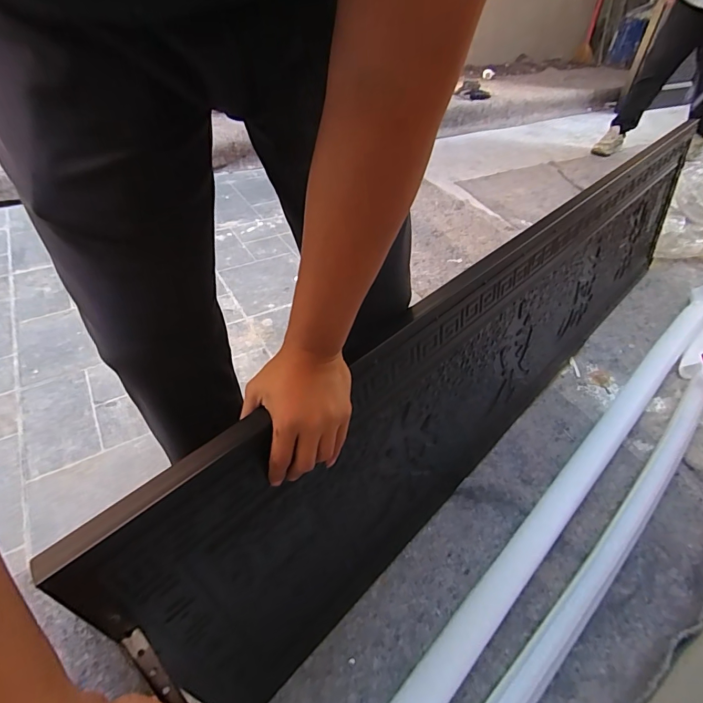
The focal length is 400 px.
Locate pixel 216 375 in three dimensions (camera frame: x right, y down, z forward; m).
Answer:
(-0.173, 0.032, 0.533)

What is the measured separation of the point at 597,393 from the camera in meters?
1.073

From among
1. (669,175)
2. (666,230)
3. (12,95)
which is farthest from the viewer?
(666,230)

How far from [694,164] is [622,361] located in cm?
134.8

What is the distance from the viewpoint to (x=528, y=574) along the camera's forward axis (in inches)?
26.40

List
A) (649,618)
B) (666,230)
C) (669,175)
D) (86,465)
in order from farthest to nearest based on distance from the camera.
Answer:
(666,230), (669,175), (86,465), (649,618)

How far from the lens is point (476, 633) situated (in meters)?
0.612

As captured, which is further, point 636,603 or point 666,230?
point 666,230

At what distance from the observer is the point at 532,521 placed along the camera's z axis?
762 millimetres

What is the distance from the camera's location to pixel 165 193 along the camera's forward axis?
405 mm

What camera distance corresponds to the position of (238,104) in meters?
0.371

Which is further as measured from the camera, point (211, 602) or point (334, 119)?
point (211, 602)

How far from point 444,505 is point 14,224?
194.2cm

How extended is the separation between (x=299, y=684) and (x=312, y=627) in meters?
0.094

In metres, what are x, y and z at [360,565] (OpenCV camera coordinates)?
(0.016, 0.348, 0.651)

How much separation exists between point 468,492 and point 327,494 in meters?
0.454

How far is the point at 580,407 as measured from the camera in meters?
1.036

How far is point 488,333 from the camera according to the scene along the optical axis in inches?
26.50

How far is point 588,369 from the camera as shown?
112.5cm

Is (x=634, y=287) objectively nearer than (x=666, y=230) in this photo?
Yes

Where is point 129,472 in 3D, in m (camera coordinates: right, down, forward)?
(-0.478, 0.264, 0.902)

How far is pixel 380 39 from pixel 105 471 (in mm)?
978

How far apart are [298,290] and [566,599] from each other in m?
0.721
